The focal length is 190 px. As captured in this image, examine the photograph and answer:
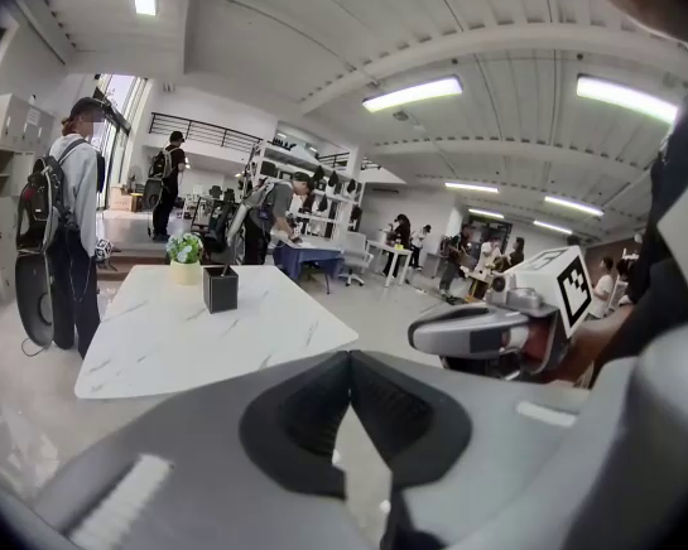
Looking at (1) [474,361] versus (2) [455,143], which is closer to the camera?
(1) [474,361]

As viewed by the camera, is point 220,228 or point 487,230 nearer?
point 220,228

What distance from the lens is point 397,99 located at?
155.7 centimetres

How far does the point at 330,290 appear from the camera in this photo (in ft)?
9.522

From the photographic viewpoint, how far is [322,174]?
2.740 m

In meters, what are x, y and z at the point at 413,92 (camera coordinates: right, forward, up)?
(0.720, 1.375, 1.833)

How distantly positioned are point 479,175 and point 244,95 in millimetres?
5056

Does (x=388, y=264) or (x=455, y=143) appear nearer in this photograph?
(x=455, y=143)

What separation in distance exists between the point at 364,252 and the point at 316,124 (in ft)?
8.377

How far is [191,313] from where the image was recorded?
46.3cm

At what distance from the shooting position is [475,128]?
2.010m

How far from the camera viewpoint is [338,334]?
57.8 cm

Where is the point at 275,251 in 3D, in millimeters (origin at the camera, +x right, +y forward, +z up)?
(-957, 2559, 322)

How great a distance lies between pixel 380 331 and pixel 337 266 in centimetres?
104.8

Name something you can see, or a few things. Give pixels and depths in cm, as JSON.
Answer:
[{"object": "holder", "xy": [221, 289], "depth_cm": 49.9}]

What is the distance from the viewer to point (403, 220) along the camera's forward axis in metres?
4.023

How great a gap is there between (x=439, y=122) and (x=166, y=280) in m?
3.606

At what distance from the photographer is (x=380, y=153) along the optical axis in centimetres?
370.7
